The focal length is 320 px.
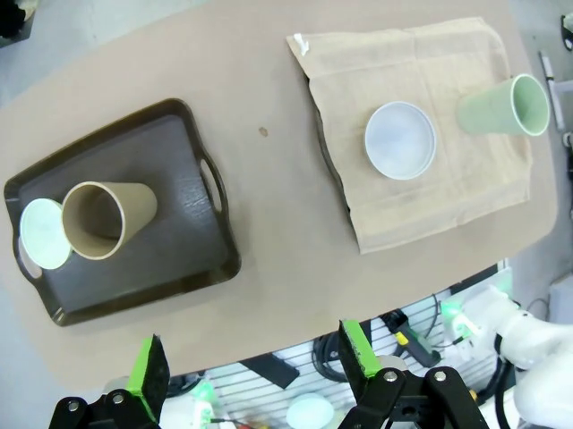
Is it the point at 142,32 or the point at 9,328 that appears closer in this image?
the point at 142,32

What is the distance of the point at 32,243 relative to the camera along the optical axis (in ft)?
1.423

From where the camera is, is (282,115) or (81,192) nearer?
(81,192)

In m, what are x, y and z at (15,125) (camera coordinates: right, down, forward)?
(-0.490, -0.178, 0.441)

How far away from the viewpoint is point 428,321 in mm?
717

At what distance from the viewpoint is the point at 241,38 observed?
1.476 feet

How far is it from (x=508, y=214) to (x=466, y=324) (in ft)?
0.964

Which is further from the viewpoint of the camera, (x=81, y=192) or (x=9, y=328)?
(x=9, y=328)

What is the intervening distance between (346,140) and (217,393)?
64.7cm

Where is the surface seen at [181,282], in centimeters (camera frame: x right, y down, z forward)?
(-15.8, 9.9, 50.1)

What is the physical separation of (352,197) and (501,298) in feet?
1.694

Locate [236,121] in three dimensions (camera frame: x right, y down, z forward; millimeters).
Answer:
(-65, -152, 472)

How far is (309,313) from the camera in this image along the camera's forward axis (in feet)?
1.755

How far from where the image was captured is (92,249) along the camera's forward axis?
1.131ft

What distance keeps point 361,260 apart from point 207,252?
0.251 meters

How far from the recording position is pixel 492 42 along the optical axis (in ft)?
1.466

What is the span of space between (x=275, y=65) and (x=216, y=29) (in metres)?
0.113

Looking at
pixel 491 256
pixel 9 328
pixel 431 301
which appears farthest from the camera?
pixel 9 328

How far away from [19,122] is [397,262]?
733 millimetres

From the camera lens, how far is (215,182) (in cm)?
48.5

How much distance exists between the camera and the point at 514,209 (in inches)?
20.90

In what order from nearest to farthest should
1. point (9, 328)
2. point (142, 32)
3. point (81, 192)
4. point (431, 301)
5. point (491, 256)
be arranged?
point (81, 192) → point (142, 32) → point (491, 256) → point (431, 301) → point (9, 328)

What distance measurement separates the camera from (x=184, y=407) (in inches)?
25.56
